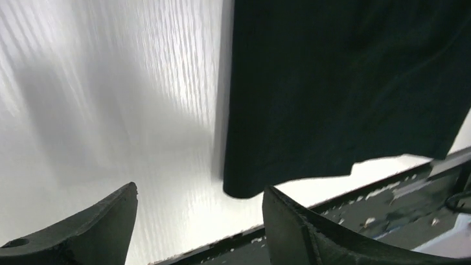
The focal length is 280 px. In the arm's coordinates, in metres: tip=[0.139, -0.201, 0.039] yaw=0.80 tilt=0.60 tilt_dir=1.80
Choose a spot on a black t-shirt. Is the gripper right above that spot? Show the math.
Black t-shirt: at (343, 84)
Going straight down, the gripper lands at: (182, 168)
Offset right in the image ≈ 0.110 m
Offset up in the image ≈ 0.049 m
Image right, in the arm's axes = (cos(yaw), sin(yaw)) = (cos(0.80), sin(0.80)) = (0.697, 0.717)
Image up, in the arm's axes = (-sin(yaw), cos(yaw)) = (-0.717, 0.697)
Move = offset right × image right + offset up × image up = 0.110 × (0.697, 0.717) + 0.049 × (-0.717, 0.697) = (0.042, 0.113) m
Goal = tip + move = (0.139, -0.201) + (0.042, 0.113) = (0.181, -0.088) m
Distance to move = √(0.042² + 0.113²) = 0.121 m
Lined up (within 0.02 m)? 0.121 ≥ 0.02, so no
